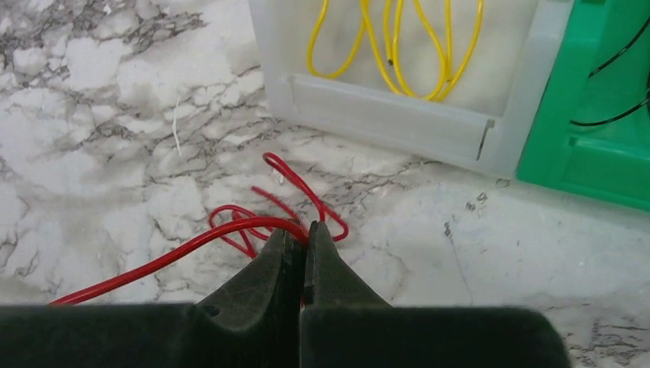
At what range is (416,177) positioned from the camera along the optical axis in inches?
8.79

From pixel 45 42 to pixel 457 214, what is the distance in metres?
0.33

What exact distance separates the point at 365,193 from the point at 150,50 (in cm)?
18.3

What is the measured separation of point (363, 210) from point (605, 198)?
0.362 ft

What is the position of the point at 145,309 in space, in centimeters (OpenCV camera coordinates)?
(-1.5, 1.0, 3.5)

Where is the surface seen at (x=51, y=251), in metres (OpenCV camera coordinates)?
(-0.197, 0.048, 0.304)

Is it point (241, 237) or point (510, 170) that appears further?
point (241, 237)

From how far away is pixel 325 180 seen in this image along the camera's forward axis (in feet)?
0.79

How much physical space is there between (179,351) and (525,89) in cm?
15.1

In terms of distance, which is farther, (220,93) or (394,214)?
(220,93)

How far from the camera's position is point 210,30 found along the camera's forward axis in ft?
0.91

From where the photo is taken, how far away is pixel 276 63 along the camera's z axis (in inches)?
7.73

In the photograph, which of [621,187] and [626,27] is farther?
[626,27]

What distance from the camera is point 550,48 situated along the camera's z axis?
0.14 metres

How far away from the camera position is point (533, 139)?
0.16m

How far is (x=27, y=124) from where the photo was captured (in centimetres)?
32.6

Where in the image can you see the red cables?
[237, 228]

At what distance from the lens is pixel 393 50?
8.35 inches
